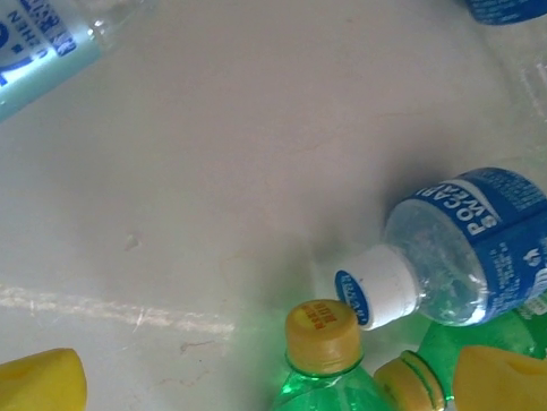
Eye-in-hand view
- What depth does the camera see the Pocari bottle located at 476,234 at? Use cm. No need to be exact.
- Roughly 18cm from the viewpoint.
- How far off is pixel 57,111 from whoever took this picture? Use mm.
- 151mm or so.
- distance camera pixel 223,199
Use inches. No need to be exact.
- Approximately 7in.
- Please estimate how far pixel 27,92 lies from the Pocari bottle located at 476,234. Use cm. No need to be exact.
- My estimate is 16cm.
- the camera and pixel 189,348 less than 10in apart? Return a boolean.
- True
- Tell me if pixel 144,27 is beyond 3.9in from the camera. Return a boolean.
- True
